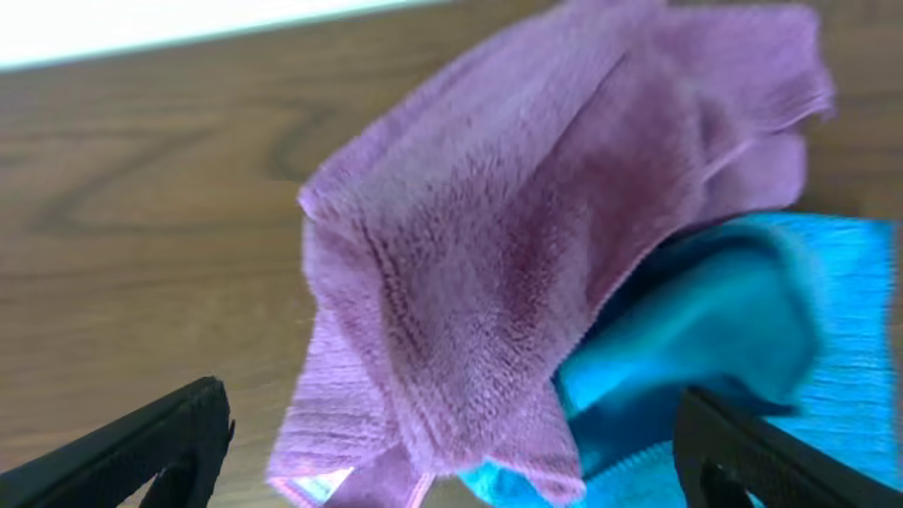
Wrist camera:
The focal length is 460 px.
Measured left/right from the fingertips, the cloth at x=597, y=136 sits 6.1 centimetres right.
The axial distance from the jaws to the cloth at x=597, y=136 is 11.8 centimetres.
According to the wrist camera, the cloth at x=597, y=136 sits relative to the claw's center line at 3.7 centimetres up.
